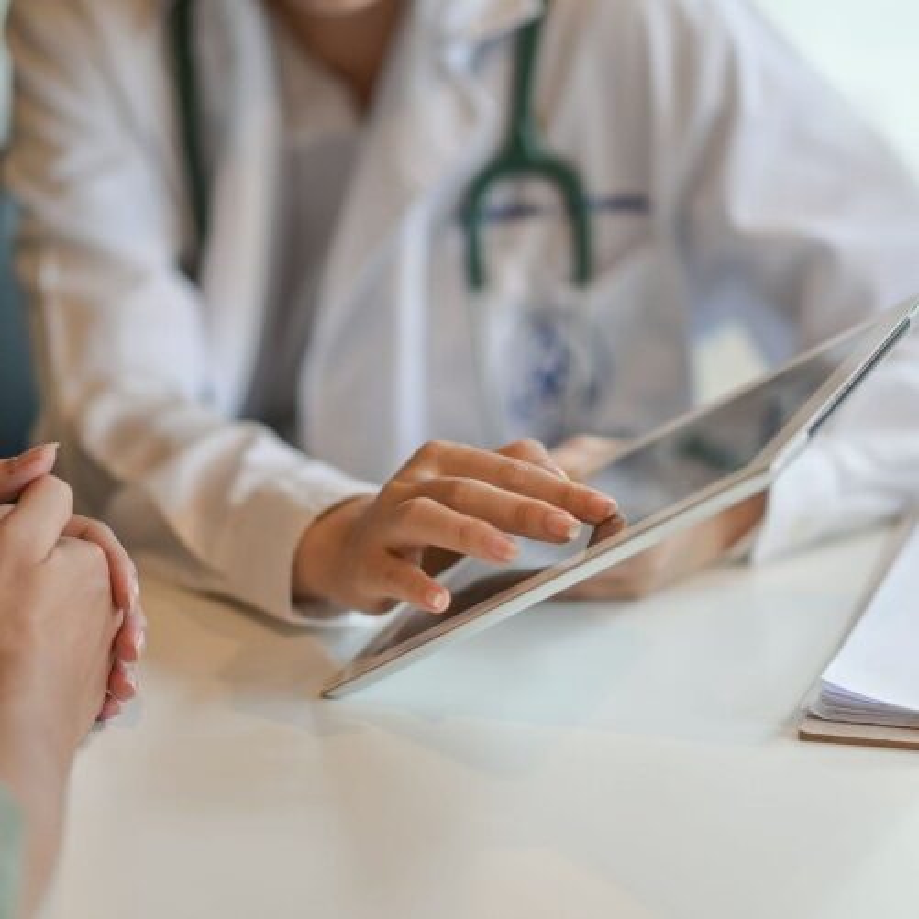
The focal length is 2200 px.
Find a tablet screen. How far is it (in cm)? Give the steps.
Location: (648, 481)
Opposite edges: (362, 653), (875, 338)
Size in the image = √((875 - 362)² + (653 - 338)²) = 602 px
True size ≈ 20.7 cm
Depth = focal length · true size / size in the image = 2200 · 20.7 / 602 = 75.6 cm
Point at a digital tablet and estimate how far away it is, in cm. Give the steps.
Location: (648, 498)
Opposite edges: (329, 696), (918, 310)
Size in the image = √((918 - 329)² + (696 - 310)²) = 704 px
True size ≈ 23.2 cm
Depth = focal length · true size / size in the image = 2200 · 23.2 / 704 = 72.5 cm
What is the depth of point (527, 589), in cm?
68.7
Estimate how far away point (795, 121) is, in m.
1.020
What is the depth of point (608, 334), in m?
1.080
